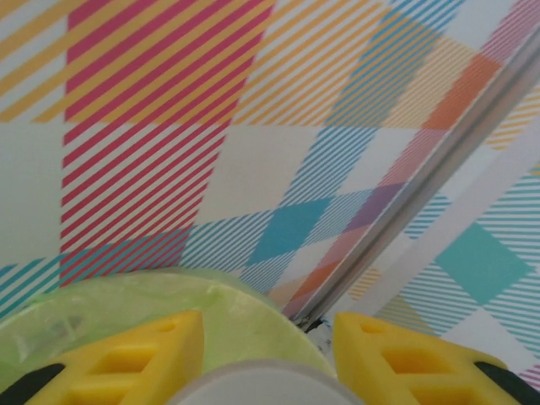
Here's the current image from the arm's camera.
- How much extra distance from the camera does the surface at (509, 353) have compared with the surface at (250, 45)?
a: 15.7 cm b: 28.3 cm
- b
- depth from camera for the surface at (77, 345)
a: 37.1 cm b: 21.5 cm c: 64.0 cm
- b
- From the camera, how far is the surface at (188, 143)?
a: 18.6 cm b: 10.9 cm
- a
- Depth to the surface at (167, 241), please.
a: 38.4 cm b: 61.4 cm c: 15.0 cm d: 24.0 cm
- d
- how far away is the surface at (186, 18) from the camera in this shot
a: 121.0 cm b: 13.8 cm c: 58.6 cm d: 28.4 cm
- b
